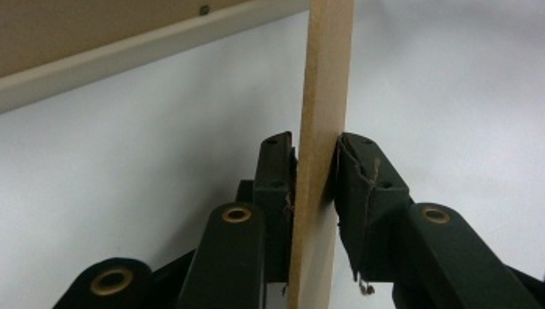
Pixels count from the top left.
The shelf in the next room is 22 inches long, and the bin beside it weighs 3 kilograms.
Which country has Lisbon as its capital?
Lisbon is the capital of Portugal.
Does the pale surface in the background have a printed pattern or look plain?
It looks plain, with only some soft shadows on it.
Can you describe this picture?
A dark two-fingered gripper is holding a thin brown strip upright over a pale surface, with part of a brown panel with a cream edge at the upper left.
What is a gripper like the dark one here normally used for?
It is used for grasping and holding objects so they can be moved.
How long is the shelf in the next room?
The shelf in the next room is 22 inches long.
What depth does the camera see the point at 495,206 at? In cm, please. Digits only.
15.8
